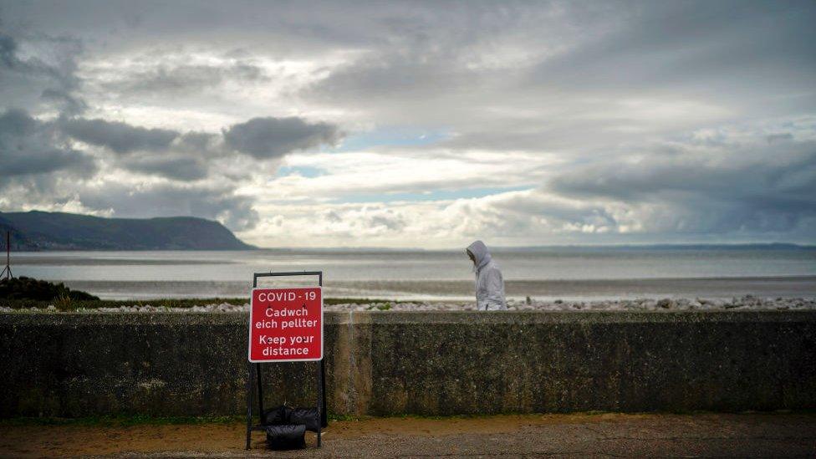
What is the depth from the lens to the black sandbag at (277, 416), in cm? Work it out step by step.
Opposite edges: (263, 415), (289, 415)
Real span parallel to the image plane ≈ 25.3 cm
Apparent span = 289 - 263 = 26 px
Focal length ≈ 690 px
Distance = focal length × real span / apparent span = 690 × 25.3 / 26 = 671.4 cm
